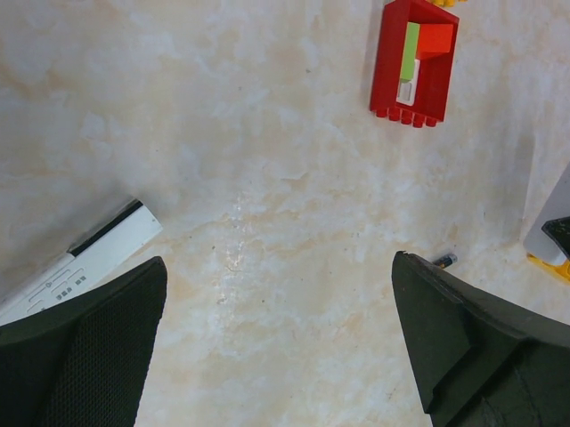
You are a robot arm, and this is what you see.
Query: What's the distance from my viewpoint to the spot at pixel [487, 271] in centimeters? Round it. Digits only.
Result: 48
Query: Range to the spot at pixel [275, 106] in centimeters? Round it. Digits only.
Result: 31
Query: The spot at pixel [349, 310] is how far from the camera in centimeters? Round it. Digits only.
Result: 38
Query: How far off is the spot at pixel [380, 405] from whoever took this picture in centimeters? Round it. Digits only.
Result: 41
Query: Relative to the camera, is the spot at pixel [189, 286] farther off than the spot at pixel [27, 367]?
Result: Yes.
